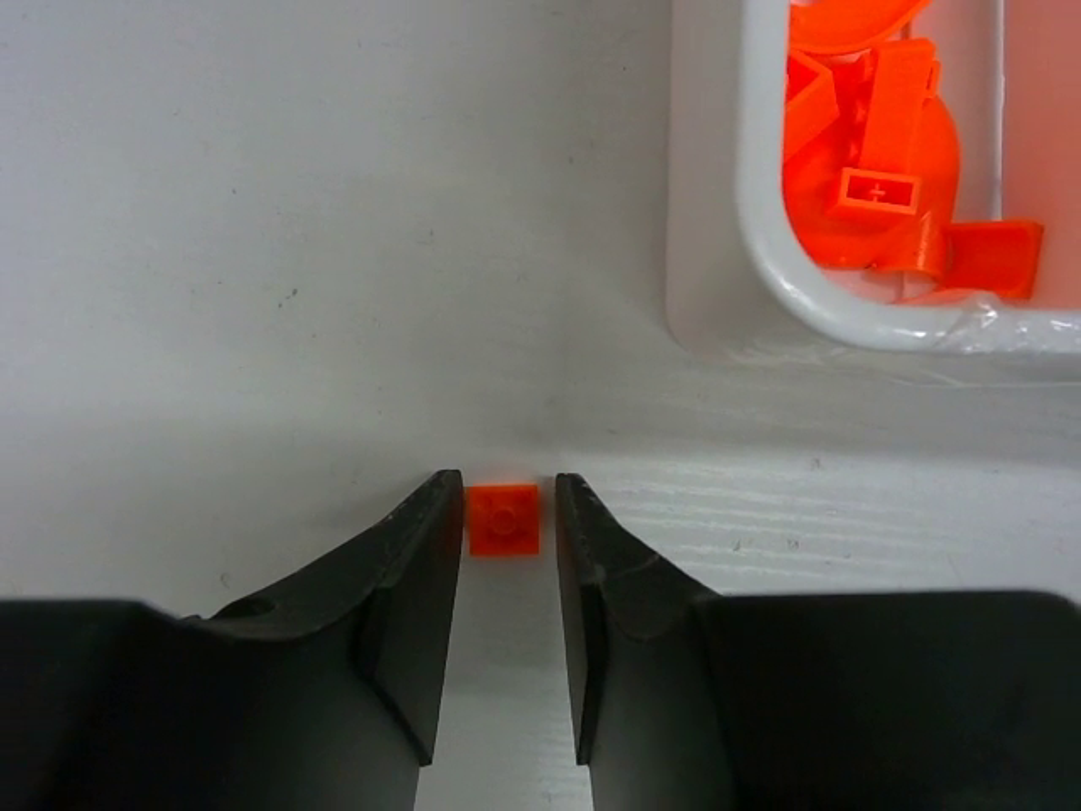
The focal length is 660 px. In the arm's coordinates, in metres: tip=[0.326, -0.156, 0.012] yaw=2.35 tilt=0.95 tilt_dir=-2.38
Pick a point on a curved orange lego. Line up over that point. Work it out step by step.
Curved orange lego: at (828, 26)
Spot straight below the gripper: (518, 486)
Error right in the image: about 0.067 m
Error up in the image: about 0.099 m
Image right, in the arm's axes = (cos(yaw), sin(yaw)) = (cos(2.35), sin(2.35)) = (-0.703, 0.711)
Image up, in the arm's axes = (-sin(yaw), cos(yaw)) = (-0.711, -0.703)
Move = error right * image right + error up * image up = 0.067 * (-0.703, 0.711) + 0.099 * (-0.711, -0.703) = (-0.117, -0.022) m
Goal = tip + move = (0.326, -0.156) + (-0.117, -0.022) = (0.209, -0.178) m
Length of the move = sqrt((-0.117)^2 + (-0.022)^2) = 0.119 m
Lined up to begin with (within 0.02 m)? 0.119 >= 0.02, so no
